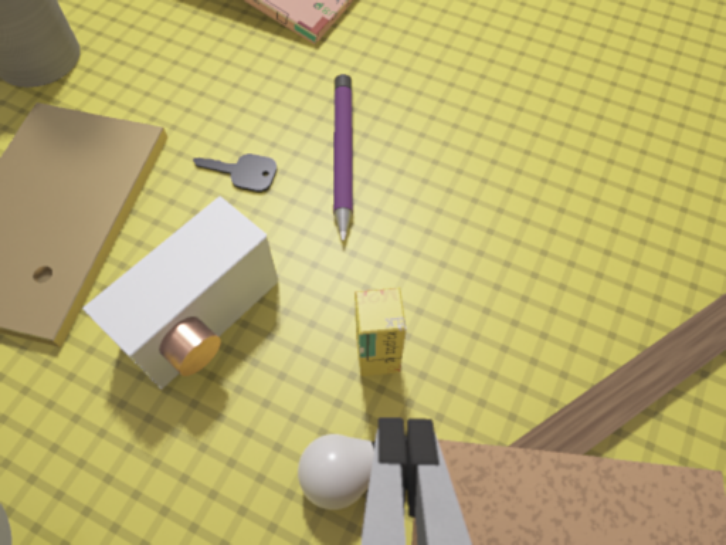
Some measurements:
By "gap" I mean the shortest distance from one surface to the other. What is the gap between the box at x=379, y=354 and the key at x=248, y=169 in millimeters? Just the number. 96
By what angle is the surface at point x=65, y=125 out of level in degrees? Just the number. 0
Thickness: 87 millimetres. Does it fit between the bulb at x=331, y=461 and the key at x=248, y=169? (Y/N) Y
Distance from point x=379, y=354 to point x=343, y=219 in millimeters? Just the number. 81
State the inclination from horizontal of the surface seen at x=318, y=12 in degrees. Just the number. 13
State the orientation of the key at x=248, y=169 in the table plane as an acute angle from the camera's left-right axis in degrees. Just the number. 15
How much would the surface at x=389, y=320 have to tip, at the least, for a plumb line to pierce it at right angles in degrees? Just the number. 0
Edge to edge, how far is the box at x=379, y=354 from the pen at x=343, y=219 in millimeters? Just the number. 51
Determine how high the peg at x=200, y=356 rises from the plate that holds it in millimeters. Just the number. 13
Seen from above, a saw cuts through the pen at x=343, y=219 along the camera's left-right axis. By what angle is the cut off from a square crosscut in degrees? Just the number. 0
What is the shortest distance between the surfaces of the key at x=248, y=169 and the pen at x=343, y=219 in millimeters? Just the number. 30
